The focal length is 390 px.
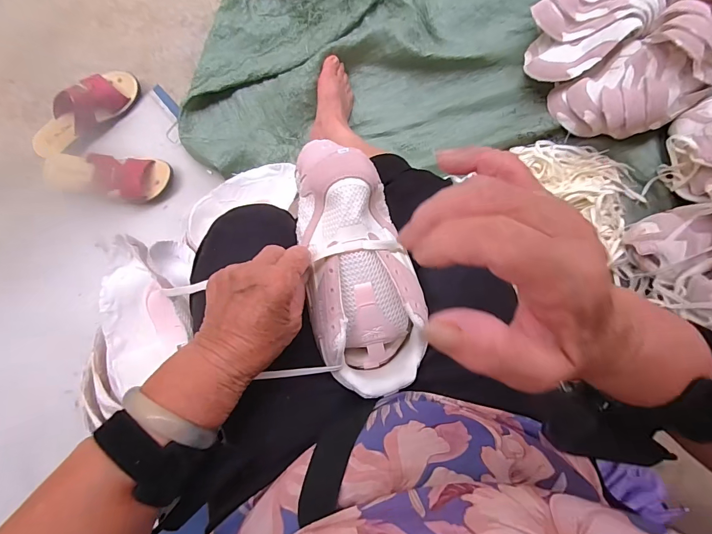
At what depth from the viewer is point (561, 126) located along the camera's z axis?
2.520 ft

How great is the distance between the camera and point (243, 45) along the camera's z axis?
2.551ft

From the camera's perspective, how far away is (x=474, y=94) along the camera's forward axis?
2.551 ft

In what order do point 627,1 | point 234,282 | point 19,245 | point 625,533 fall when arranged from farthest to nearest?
1. point 19,245
2. point 627,1
3. point 234,282
4. point 625,533

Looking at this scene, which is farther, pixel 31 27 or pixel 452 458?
pixel 31 27

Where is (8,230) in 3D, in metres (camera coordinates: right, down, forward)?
(-0.681, -0.071, 0.761)

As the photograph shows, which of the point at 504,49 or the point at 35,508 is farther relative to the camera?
the point at 504,49

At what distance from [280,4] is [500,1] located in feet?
1.48

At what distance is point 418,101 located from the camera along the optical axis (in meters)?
0.78

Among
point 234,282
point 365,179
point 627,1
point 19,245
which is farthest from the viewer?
point 19,245

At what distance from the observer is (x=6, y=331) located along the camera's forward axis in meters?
0.76

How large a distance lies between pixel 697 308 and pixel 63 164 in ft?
3.70

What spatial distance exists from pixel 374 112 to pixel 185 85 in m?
0.39

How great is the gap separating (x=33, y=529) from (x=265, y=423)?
0.491ft

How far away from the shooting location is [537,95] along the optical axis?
2.590 feet

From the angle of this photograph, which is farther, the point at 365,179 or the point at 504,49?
the point at 504,49

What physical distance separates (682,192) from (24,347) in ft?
4.23

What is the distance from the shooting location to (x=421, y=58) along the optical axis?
755 mm

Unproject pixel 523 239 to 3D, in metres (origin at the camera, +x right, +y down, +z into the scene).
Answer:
(0.060, -0.010, 0.138)

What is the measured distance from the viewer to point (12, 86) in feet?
2.58

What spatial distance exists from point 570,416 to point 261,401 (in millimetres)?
225

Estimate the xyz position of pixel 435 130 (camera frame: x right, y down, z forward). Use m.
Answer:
(0.159, -0.274, 0.778)

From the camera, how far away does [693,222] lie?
0.67 m
